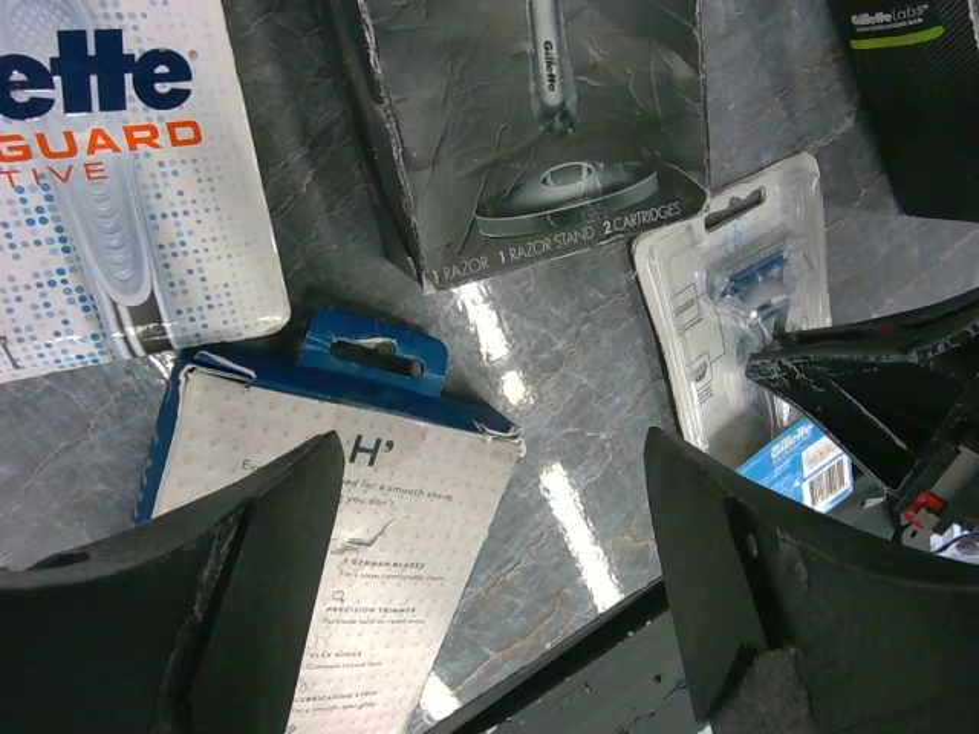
Which way should I slide the crop box to centre the Gillette SkinGuard card at <138, 245>, left or right?
1. right
2. left
2. left

If the camera panned right, would the Gillette SkinGuard card at <138, 245>'s distance from the centre of the view grow?
1. no
2. yes
2. yes

